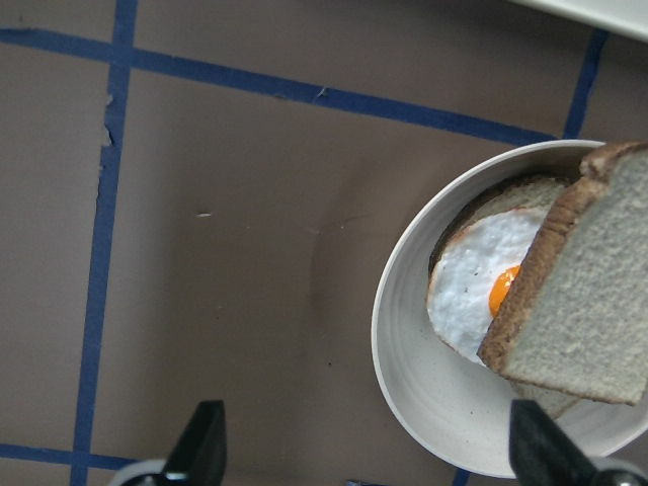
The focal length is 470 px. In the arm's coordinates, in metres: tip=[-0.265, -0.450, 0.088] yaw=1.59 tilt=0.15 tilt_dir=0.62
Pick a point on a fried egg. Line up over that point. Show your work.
Fried egg: at (476, 268)
Where the gripper would land: (332, 298)
Gap right in the image: about 0.074 m
Gap up in the image: about 0.022 m
Image right, in the arm's axes = (cos(yaw), sin(yaw)) = (cos(1.59), sin(1.59)) = (-0.019, 1.000)
Image up, in the arm's axes = (-sin(yaw), cos(yaw)) = (-1.000, -0.019)
Move = gap right * image right + gap up * image up = 0.074 * (-0.019, 1.000) + 0.022 * (-1.000, -0.019) = (-0.023, 0.074) m
Goal = tip + move = (-0.265, -0.450) + (-0.023, 0.074) = (-0.288, -0.376) m
Distance to move = sqrt((-0.023)^2 + 0.074^2) = 0.077 m
Lined up already (within 0.02 m)? 0.077 >= 0.02, so no
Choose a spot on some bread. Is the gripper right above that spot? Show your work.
Bread: at (568, 333)
Where the gripper would land: (332, 298)
Gap right in the image: about 0.116 m
Gap up in the image: about -0.008 m
Image right, in the arm's axes = (cos(yaw), sin(yaw)) = (cos(1.59), sin(1.59)) = (-0.019, 1.000)
Image up, in the arm's axes = (-sin(yaw), cos(yaw)) = (-1.000, -0.019)
Move = gap right * image right + gap up * image up = 0.116 * (-0.019, 1.000) + (-0.008) * (-1.000, -0.019) = (0.006, 0.116) m
Goal = tip + move = (-0.265, -0.450) + (0.006, 0.116) = (-0.259, -0.334) m
Distance to move = sqrt(0.006^2 + 0.116^2) = 0.116 m
Lined up (within 0.02 m)? 0.116 >= 0.02, so no
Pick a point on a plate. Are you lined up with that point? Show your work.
Plate: at (451, 402)
Where the gripper would land: (332, 298)
Gap right in the image: about 0.071 m
Gap up in the image: about -0.068 m
Image right, in the arm's axes = (cos(yaw), sin(yaw)) = (cos(1.59), sin(1.59)) = (-0.019, 1.000)
Image up, in the arm's axes = (-sin(yaw), cos(yaw)) = (-1.000, -0.019)
Move = gap right * image right + gap up * image up = 0.071 * (-0.019, 1.000) + (-0.068) * (-1.000, -0.019) = (0.067, 0.072) m
Goal = tip + move = (-0.265, -0.450) + (0.067, 0.072) = (-0.198, -0.378) m
Distance to move = sqrt(0.067^2 + 0.072^2) = 0.098 m
Lined up (within 0.02 m)? 0.098 >= 0.02, so no
